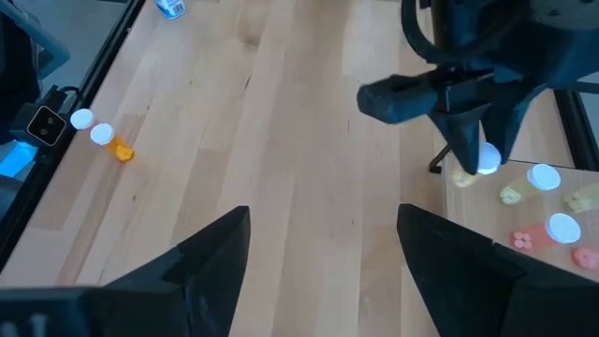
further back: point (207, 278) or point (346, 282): Point (346, 282)
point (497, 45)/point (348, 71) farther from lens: Point (348, 71)
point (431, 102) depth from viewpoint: 20.5 cm
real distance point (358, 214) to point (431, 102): 20.7 cm
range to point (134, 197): 39.3 cm
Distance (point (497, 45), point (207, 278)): 21.8 cm
